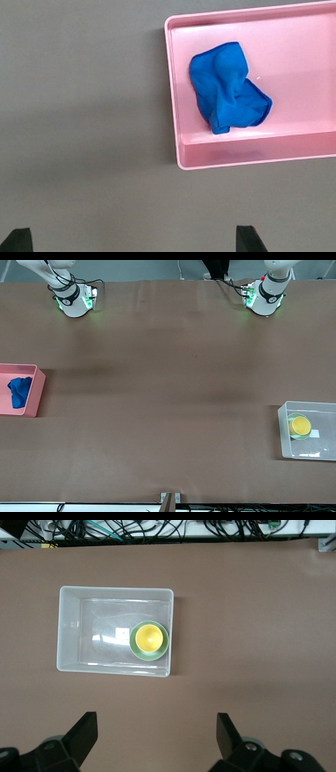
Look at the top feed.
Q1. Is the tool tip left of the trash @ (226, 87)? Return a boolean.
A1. True

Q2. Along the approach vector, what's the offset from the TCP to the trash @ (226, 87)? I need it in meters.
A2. About 0.40 m.

